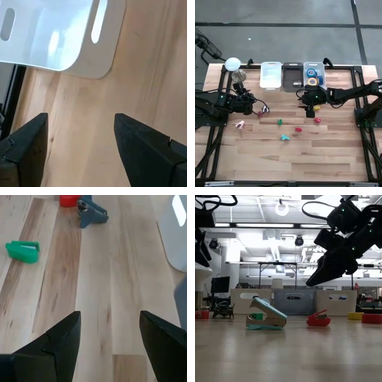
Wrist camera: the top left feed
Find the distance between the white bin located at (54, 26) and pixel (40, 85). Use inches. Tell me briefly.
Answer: A string stretched from the white bin located at (54, 26) to pixel (40, 85) would measure 4.2in.
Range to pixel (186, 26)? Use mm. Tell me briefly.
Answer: Pixel (186, 26) is at a depth of 234mm.
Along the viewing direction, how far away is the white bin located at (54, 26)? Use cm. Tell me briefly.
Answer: Along the camera's viewing axis, the white bin located at (54, 26) is 34.6cm out.
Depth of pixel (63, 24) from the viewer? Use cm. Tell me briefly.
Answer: The estimated depth of pixel (63, 24) from the camera is 33.5cm.
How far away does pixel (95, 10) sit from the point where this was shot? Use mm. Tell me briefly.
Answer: Pixel (95, 10) sits 213mm from the camera.
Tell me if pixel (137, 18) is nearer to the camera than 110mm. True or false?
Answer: false
